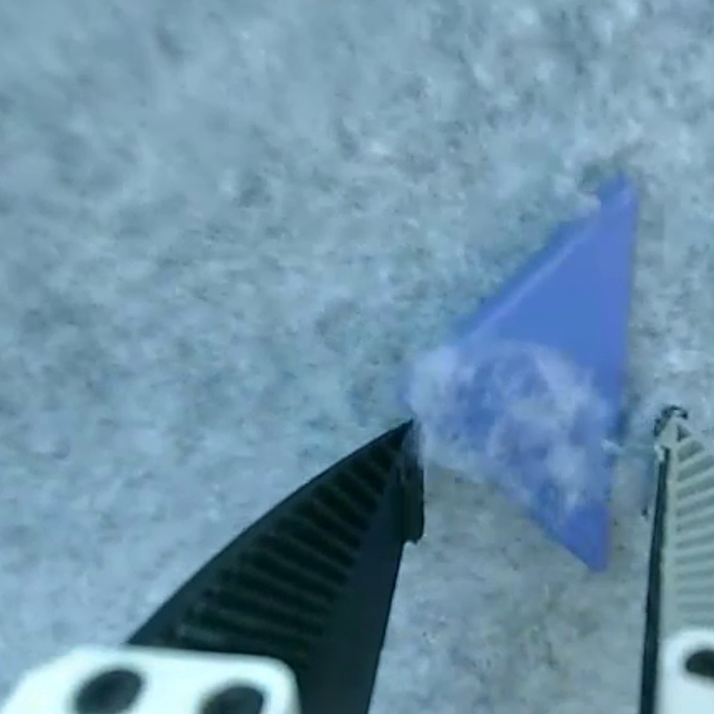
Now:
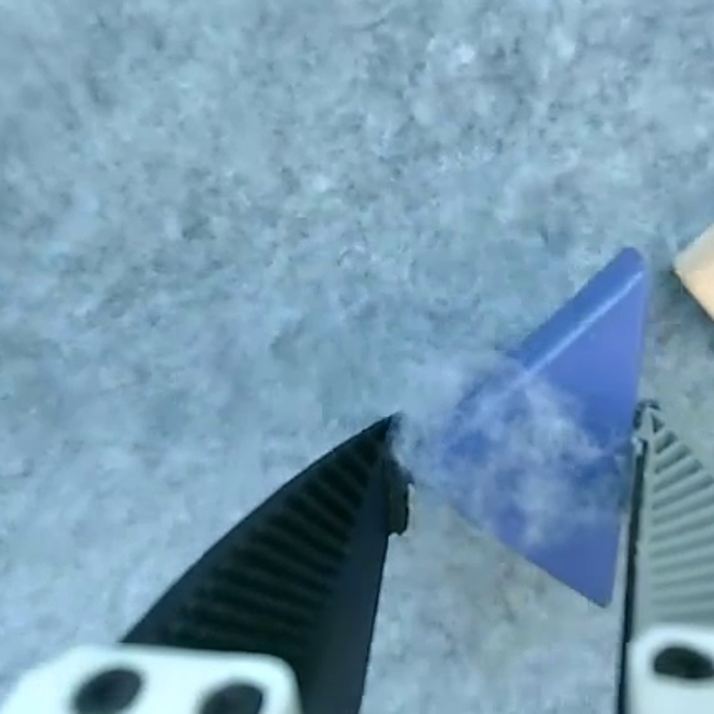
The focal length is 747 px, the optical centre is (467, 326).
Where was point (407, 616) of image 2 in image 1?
[437, 648]
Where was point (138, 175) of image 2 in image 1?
[201, 131]
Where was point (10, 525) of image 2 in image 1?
[38, 512]
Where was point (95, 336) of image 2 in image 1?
[143, 303]
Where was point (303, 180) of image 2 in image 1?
[362, 145]
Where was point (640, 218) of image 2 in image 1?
[703, 204]
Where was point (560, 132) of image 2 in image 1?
[621, 103]
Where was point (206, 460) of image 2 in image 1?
[240, 449]
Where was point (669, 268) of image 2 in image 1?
out of view
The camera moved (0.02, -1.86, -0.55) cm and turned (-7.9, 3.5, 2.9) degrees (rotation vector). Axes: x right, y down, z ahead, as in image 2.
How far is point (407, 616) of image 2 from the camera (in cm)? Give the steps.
Match in image 1: (437, 648)
Lens distortion: small
With the camera's turn undone = (437, 648) rotated by (7.9, -3.5, -2.9) degrees = (407, 535)
Parallax in y = 535 - 616 = -81 px
Pixels from centre = 535 - 326 = 209 px
Depth = (focal length × move down - pixels from centre × move ahead) / parallax = (747 × (-1.86) - 209 × (-0.55)) / (-81) = (-1389.42 - (-114.95)) / (-81) = -1274.47 / (-81) = 15.7 cm
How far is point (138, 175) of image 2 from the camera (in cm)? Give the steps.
Match in image 1: (201, 131)
Lens distortion: small
With the camera's turn undone = (201, 131) rotated by (7.9, -3.5, -2.9) degrees = (121, 26)
Parallax in y = 26 - 175 = -149 px
Pixels from centre = 26 - 326 = -300 px
Depth = (focal length × move down - pixels from centre × move ahead) / parallax = (747 × (-1.86) - (-300) × (-0.55)) / (-149) = (-1389.42 - 165) / (-149) = -1554.42 / (-149) = 10.4 cm
